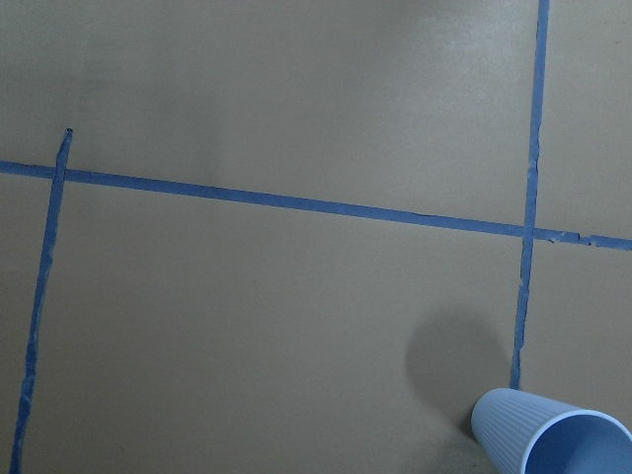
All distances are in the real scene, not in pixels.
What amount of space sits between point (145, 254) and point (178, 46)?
0.581 feet

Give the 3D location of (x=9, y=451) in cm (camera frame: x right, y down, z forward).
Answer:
(-24.2, 16.7, 35.9)

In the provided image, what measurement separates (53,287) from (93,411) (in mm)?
104

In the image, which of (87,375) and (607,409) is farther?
(607,409)

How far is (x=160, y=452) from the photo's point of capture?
0.368m

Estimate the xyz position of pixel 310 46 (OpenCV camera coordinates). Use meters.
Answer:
(-0.005, -0.167, 0.398)

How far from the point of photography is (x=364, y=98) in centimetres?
40.0

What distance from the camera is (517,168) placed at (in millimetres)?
407

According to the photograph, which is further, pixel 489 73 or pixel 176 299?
pixel 489 73

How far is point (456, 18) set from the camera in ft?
1.348

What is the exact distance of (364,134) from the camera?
39.8 centimetres

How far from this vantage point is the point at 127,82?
15.10 inches

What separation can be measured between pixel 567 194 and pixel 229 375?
1.095 feet

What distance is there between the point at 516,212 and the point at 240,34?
28.6 cm

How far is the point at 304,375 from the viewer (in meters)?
0.382

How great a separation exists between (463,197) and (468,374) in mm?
153

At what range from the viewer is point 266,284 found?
383 millimetres

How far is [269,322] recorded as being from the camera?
382mm

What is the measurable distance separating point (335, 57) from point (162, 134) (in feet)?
0.531

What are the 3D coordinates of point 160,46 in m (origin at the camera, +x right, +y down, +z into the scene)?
(-0.132, -0.163, 0.388)
